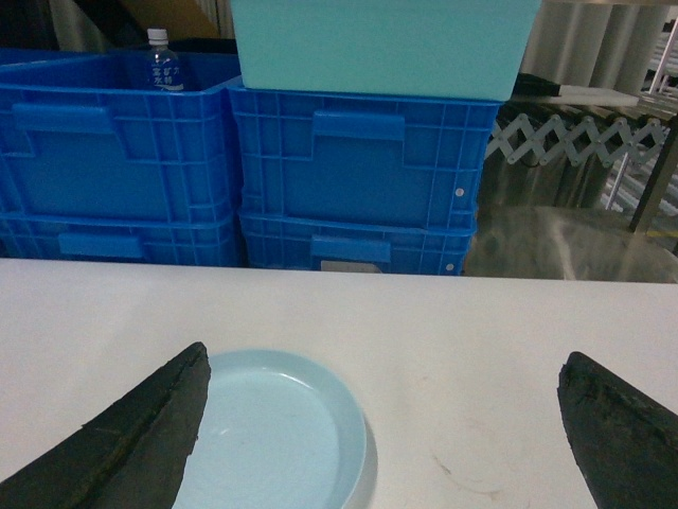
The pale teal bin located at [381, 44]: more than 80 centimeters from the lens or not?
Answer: no
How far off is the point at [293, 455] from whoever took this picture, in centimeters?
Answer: roughly 30.9 centimeters
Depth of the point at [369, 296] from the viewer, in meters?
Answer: roughly 0.499 meters
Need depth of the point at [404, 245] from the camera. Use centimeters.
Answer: roughly 55.7 centimeters
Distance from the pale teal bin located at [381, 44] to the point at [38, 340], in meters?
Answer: roughly 0.458 meters
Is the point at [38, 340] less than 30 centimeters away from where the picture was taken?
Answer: no
